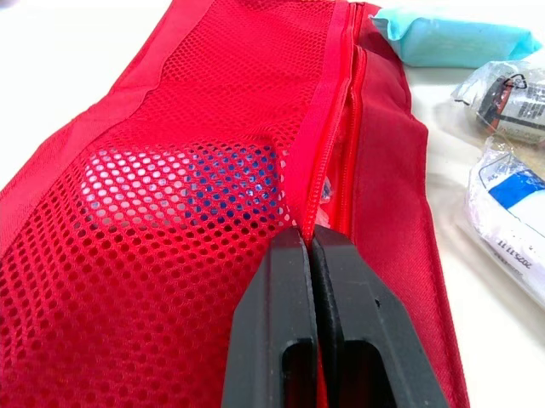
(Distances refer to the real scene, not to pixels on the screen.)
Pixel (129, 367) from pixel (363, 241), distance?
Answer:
Roughly 84 mm in a straight line.
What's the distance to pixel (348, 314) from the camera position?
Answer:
Maybe 61 mm.
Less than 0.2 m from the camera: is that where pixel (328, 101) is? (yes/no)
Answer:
yes
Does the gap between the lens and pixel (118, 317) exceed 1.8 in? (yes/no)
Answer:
yes
